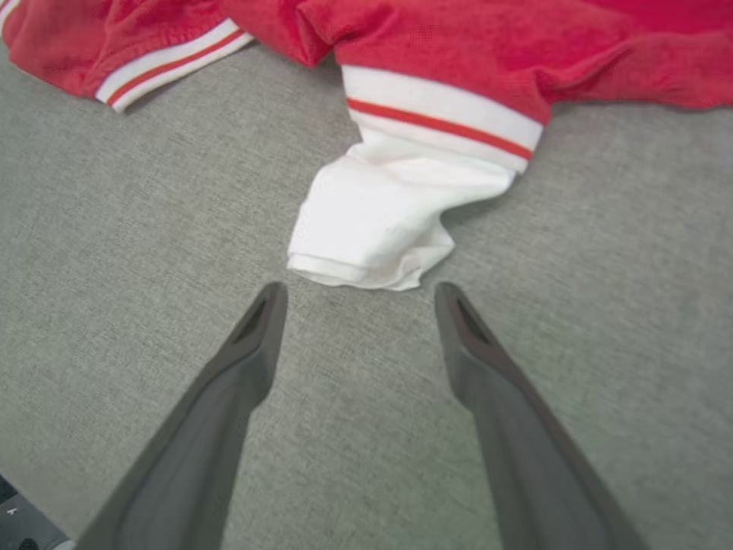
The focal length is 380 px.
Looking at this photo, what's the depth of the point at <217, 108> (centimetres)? 16 centimetres.
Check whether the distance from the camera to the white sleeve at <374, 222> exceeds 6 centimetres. Yes.
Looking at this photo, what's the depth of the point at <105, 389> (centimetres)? 15 centimetres.
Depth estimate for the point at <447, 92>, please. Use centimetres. 12 centimetres.
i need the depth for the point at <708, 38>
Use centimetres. 13 centimetres.
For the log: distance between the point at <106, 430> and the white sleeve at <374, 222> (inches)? 5 inches.
